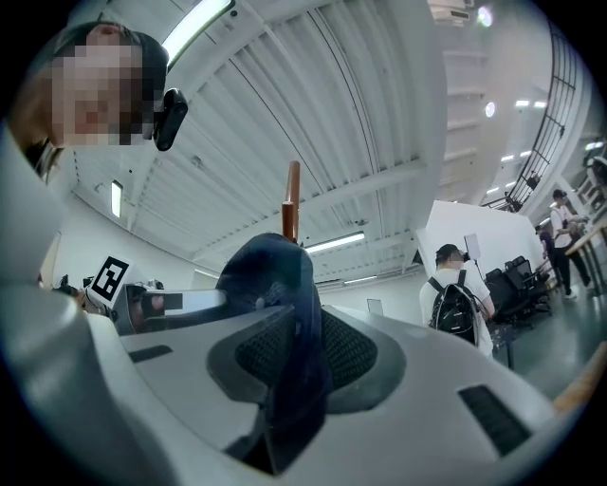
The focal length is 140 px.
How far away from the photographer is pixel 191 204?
7.084 feet

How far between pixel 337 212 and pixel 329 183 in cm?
63.3

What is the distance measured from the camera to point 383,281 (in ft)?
18.009

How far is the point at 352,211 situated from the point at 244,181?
1.799m

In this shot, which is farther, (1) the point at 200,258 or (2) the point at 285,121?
(1) the point at 200,258

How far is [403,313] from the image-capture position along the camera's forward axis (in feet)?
15.321

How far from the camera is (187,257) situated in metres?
3.703

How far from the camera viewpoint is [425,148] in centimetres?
122.9

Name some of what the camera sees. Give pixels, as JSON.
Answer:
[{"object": "cap", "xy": [268, 263]}]

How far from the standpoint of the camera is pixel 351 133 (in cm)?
132.6

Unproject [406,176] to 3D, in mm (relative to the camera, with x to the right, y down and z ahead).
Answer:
(1308, -809, 1515)

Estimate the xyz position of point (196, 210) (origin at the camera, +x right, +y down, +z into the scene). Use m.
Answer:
(-2.006, -0.547, 2.298)

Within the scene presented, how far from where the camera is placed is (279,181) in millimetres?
1893

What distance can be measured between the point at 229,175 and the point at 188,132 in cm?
77.3

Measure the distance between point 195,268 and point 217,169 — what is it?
382.5 centimetres

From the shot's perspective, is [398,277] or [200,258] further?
[398,277]

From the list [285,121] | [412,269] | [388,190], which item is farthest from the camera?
[412,269]

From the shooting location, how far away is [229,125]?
3.966ft
